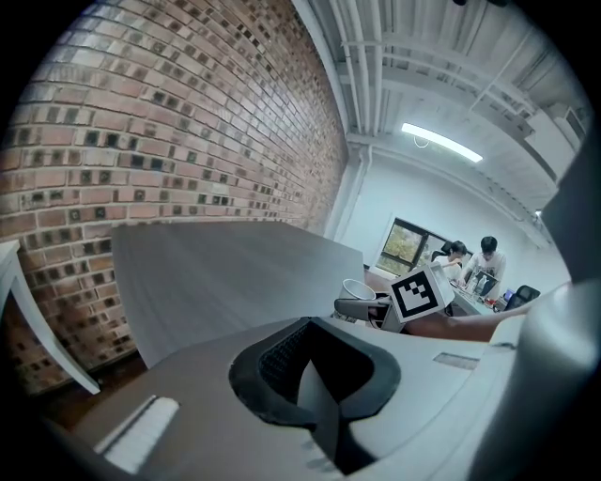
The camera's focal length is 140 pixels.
The depth of the point at (178, 201) is 1.6 feet.
Between the point at (415, 333) and the point at (407, 244), the more distant from the lens is the point at (407, 244).
The point at (324, 187) sits 6.9 feet from the camera.
Seen from the camera, the point at (374, 183) lies at a depth of 8.7 feet.
Given the point at (344, 276) and the point at (377, 202), the farther one from the lens is the point at (377, 202).
The distance of the point at (344, 276) from the point at (178, 201) is about 2.5 feet.
